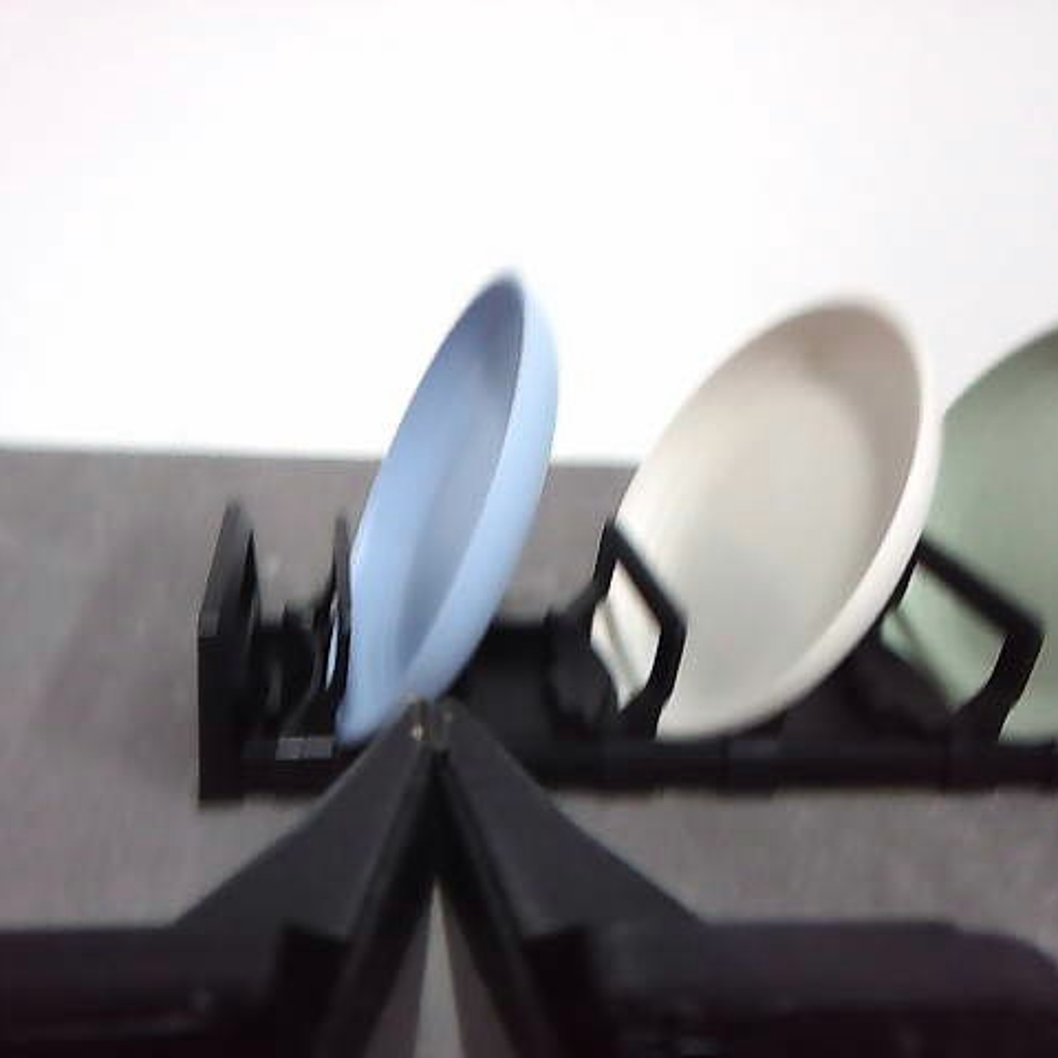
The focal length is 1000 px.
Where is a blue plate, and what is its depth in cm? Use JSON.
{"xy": [455, 508], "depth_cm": 47.7}
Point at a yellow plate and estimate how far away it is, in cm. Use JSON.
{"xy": [785, 514], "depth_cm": 45.2}
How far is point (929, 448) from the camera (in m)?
0.348
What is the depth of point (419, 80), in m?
0.682
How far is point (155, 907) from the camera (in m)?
0.343
